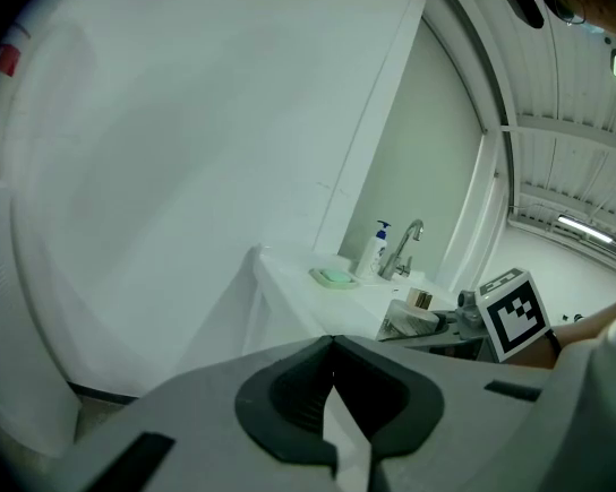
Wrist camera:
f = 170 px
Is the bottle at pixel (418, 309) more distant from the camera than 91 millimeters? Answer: yes
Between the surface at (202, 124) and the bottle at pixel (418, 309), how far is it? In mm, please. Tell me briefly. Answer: Roughly 510 millimeters in a straight line.
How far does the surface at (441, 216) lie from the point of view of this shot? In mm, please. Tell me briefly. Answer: Close to 1139 millimeters.
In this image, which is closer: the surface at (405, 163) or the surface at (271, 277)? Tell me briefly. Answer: the surface at (271, 277)
